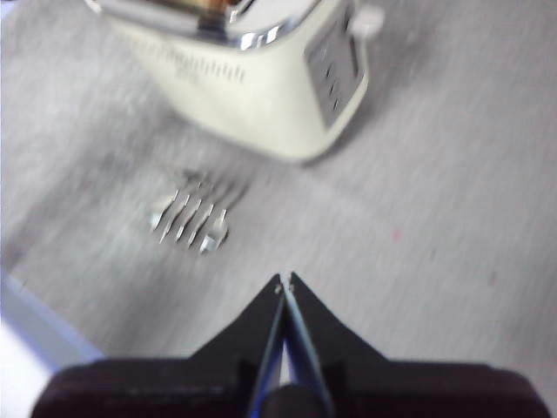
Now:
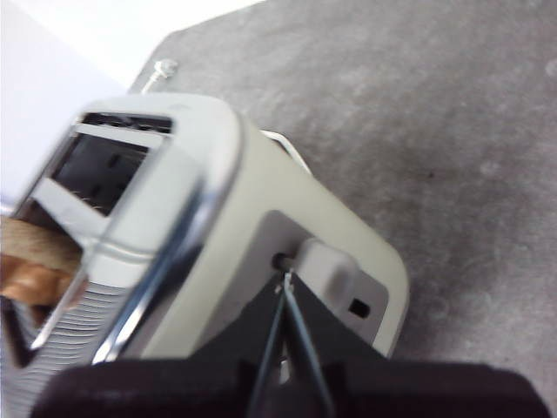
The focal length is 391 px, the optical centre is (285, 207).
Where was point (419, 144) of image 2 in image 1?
hidden
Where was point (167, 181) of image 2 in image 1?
out of view
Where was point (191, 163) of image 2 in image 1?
out of view
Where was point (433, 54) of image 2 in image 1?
out of view
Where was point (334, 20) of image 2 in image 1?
out of view
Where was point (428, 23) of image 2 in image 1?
out of view
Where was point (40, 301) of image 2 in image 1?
[215, 8]
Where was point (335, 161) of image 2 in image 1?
hidden
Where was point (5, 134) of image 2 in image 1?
out of view
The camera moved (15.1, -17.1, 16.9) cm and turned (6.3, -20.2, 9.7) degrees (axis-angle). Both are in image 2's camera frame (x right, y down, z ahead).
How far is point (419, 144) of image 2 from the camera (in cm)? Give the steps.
In image 1: hidden, so can't triangulate
Depth by eye ≈ 31.7 cm
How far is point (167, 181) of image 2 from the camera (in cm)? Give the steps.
In image 1: out of view, so can't triangulate
Depth by eye ≈ 15.2 cm
